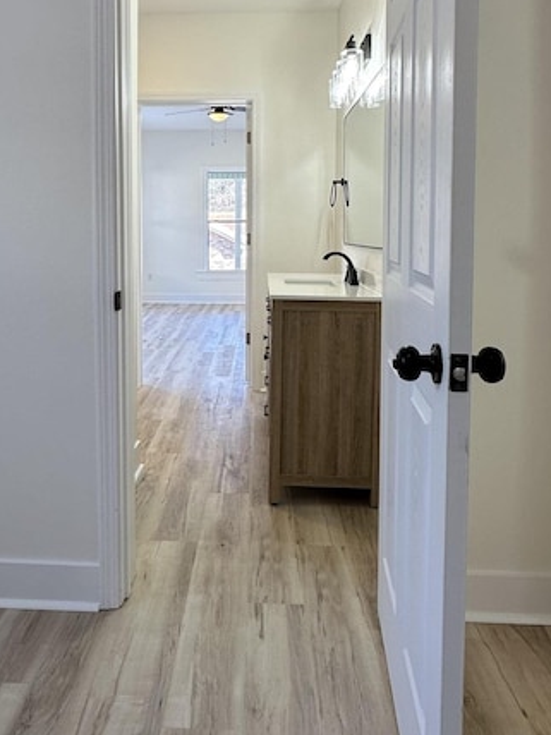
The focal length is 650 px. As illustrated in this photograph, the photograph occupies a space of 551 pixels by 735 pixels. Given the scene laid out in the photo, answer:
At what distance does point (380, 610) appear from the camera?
191 centimetres

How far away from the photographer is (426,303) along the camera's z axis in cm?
118

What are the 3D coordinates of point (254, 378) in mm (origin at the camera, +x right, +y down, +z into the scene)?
(-152, 44, 4499)

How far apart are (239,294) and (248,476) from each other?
247 inches

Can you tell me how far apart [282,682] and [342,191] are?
10.2ft

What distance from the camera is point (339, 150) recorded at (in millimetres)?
4233

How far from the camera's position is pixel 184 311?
8.32 metres

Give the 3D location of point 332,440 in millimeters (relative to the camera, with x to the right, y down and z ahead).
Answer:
(219, 268, 2716)

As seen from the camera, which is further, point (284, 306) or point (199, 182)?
point (199, 182)

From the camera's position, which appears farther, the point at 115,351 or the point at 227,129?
the point at 227,129

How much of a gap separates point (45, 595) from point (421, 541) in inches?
49.2

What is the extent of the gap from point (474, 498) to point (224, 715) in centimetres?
89

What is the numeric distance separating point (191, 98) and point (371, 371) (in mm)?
2674

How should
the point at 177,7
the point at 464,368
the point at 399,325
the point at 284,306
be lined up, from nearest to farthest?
the point at 464,368, the point at 399,325, the point at 284,306, the point at 177,7

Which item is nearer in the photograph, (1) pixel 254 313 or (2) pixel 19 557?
(2) pixel 19 557

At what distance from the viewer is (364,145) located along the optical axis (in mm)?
3398

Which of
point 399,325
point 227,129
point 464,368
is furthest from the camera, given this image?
point 227,129

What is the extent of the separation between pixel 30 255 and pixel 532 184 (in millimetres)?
1452

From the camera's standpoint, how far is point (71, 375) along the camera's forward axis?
1.91 metres

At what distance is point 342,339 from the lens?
103 inches

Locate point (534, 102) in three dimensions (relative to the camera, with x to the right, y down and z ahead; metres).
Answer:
(0.72, -0.74, 1.75)

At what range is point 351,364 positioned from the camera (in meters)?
2.64

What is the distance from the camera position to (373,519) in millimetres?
2700
